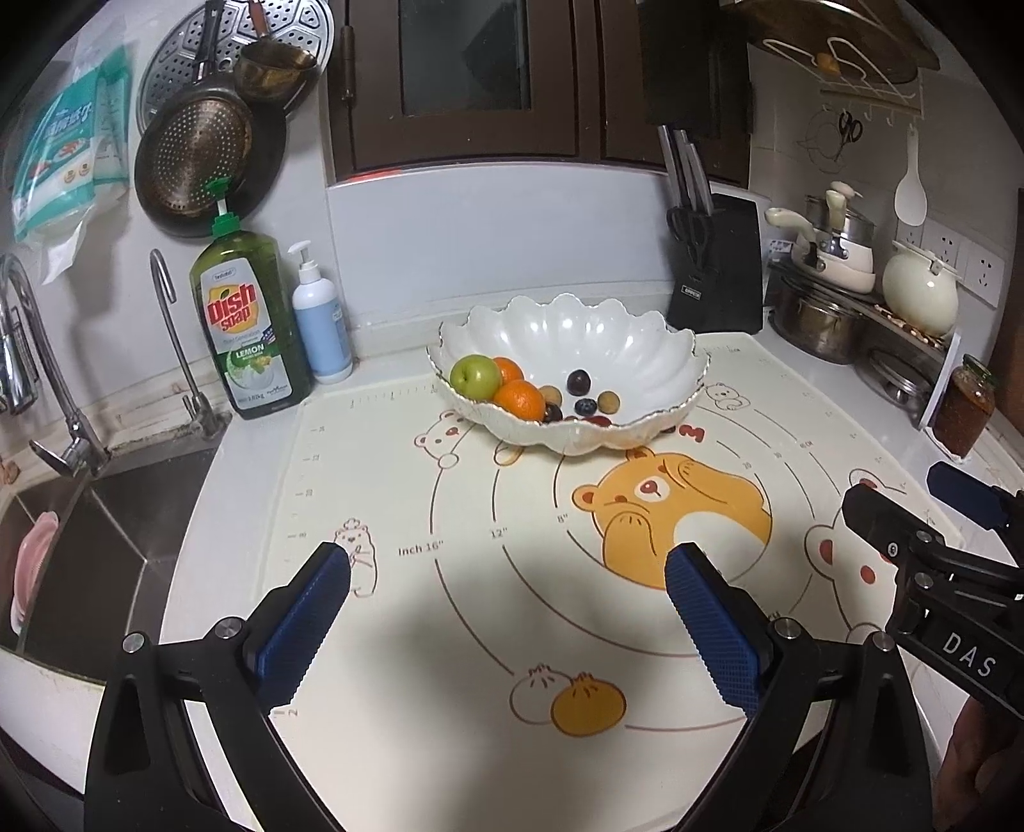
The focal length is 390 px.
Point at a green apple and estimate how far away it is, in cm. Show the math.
Pixel: (475, 376)
Endpoints: (456, 363), (497, 390)
Size in the image = sqrt((497 - 456)^2 + (390 - 363)^2) = 49 px
Real size: about 4.4 cm
Depth = focal length * real size / size in the image = 390 * 4.4 / 49 = 35.0 cm
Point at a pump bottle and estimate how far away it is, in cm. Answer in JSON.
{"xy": [320, 314], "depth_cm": 41.8}
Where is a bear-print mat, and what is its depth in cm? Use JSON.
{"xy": [512, 608], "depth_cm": 23.6}
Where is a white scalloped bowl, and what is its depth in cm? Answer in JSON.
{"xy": [647, 359], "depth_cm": 44.2}
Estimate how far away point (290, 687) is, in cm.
6.3
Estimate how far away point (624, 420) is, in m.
0.379
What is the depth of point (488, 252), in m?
0.506
